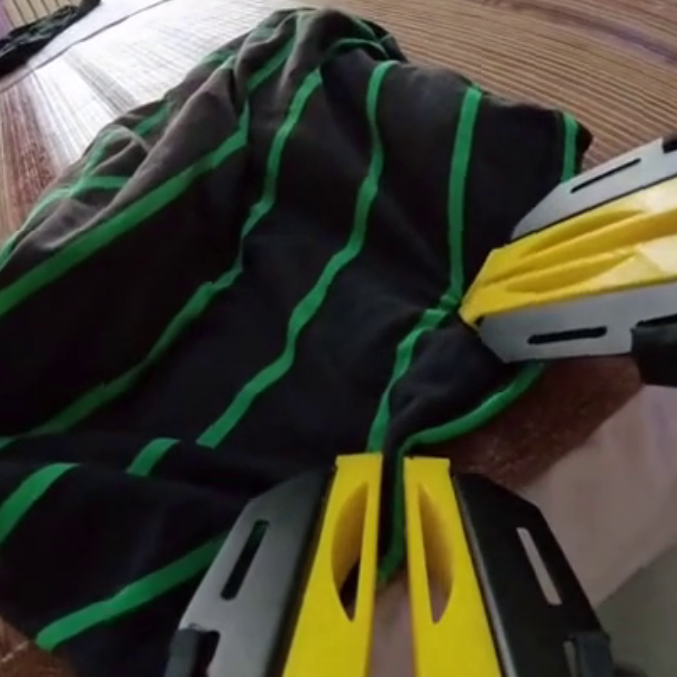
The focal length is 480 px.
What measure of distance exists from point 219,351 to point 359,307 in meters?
0.080

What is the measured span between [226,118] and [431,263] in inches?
6.88

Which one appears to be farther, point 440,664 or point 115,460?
point 115,460

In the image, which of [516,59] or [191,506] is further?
[516,59]

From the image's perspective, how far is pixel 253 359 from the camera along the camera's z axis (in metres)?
0.259

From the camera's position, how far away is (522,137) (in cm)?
26.9

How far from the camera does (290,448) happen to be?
0.738 ft

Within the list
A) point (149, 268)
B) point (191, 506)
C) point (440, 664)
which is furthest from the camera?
point (149, 268)

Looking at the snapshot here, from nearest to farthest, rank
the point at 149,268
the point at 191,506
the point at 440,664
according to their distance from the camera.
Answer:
the point at 440,664 < the point at 191,506 < the point at 149,268

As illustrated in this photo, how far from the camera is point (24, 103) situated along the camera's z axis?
2.722 feet

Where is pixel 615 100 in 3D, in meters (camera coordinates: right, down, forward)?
(0.250, -0.242, 0.392)

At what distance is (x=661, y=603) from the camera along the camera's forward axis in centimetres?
67.8

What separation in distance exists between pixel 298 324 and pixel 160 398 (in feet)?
0.281

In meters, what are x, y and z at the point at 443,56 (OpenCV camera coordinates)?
(0.105, -0.315, 0.485)

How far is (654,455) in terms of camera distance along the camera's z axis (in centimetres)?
22.2

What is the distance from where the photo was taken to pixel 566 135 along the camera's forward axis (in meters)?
0.265

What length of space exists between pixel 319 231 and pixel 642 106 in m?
0.340

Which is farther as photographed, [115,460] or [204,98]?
[204,98]

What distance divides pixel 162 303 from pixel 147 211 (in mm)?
52

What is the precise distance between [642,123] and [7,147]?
34.26 inches

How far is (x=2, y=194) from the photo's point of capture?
0.552 metres

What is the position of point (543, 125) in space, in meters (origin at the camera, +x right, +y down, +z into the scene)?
(0.119, -0.136, 0.269)

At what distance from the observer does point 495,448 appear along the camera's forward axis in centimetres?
20.9
